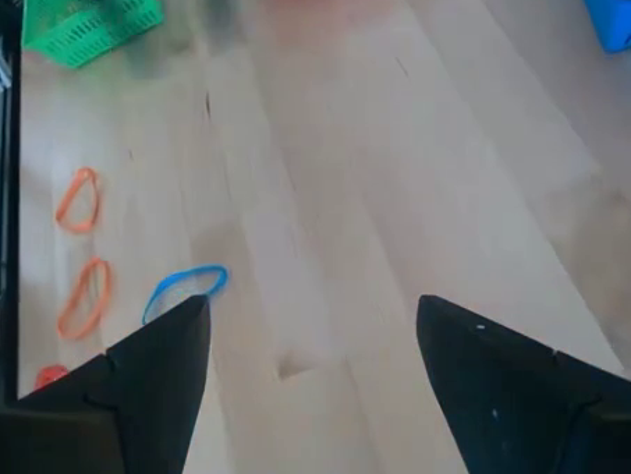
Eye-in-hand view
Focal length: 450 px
> Depth reading at pixel (x=472, y=115)? Use metres. A rough figure will do. Just the number.
0.33
> Is pixel (x=4, y=292) further back in the scene than pixel (x=283, y=227)?
Yes.
> Tell me how far it is between pixel (x=472, y=115) and pixel (x=68, y=339). Use metres. A rough figure will do. Just the number.
0.37
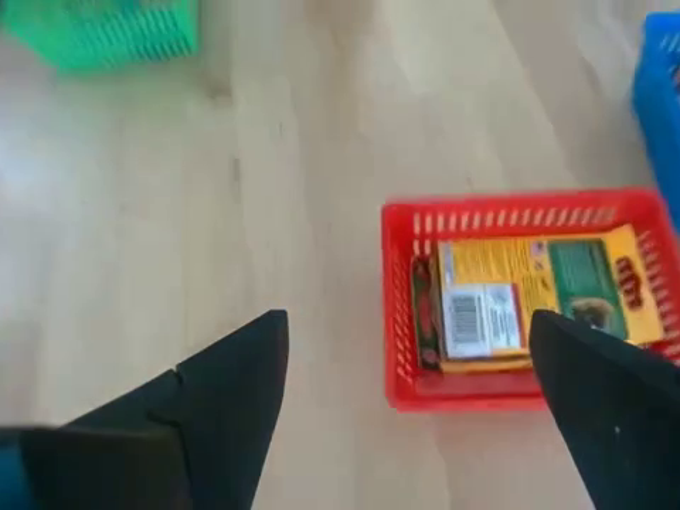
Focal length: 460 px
> Depth reading at pixel (x=112, y=380)? Use metres. A rough figure will do. Just the number.
0.30
> Is pixel (x=524, y=67) further back in the scene than pixel (x=319, y=250)?
Yes.
> Tell me how far it is between pixel (x=524, y=67) and pixel (x=524, y=264). Use metres. A rough figure will do. Just the number.
0.19
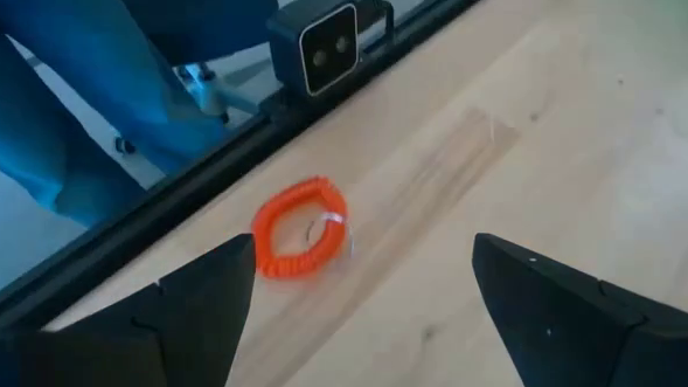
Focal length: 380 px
> Depth reading at pixel (x=276, y=191)? Use metres. A rough figure will do. Just the number.
0.21
> Is pixel (x=572, y=375) further back in the scene than pixel (x=440, y=42)?
No.
> Tell me how far it is between pixel (x=627, y=87) and pixel (x=276, y=191). Use metres. A rough figure will do. Just the number.
0.23
